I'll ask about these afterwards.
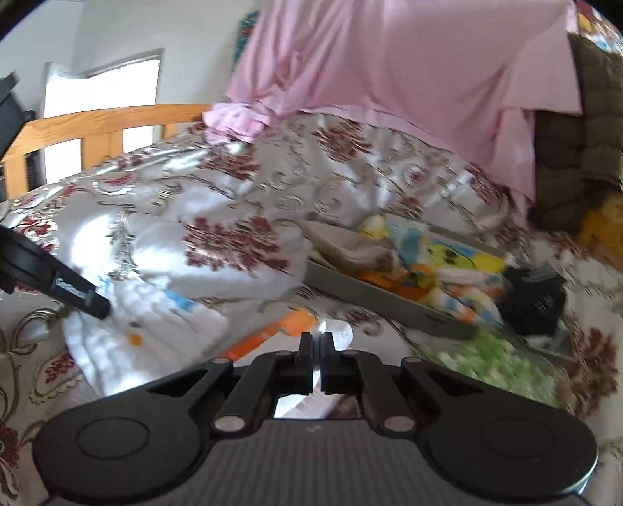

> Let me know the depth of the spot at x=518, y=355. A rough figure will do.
20 centimetres or so.
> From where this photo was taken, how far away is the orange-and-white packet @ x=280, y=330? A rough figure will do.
22 centimetres or so.
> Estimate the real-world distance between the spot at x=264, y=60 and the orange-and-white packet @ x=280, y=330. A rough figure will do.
Around 113 centimetres, point to point.
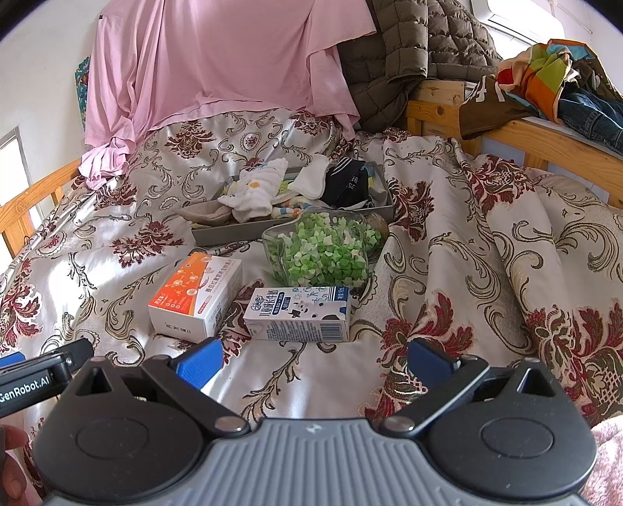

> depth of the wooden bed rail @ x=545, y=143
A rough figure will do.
Somewhere near 34 centimetres.
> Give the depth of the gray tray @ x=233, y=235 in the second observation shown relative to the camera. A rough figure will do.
It's roughly 48 centimetres from the lens.
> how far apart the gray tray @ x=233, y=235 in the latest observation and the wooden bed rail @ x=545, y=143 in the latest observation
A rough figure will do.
The distance is about 58 centimetres.
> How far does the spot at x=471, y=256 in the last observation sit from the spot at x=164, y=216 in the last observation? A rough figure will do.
60 centimetres or so.
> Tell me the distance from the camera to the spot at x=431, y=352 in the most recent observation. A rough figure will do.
The spot at x=431, y=352 in the most recent observation sits about 10 centimetres away.
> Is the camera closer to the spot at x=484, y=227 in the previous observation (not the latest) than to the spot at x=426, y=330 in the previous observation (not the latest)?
no
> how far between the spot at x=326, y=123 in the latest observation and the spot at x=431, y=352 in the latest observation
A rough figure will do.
I'd say 84 centimetres.
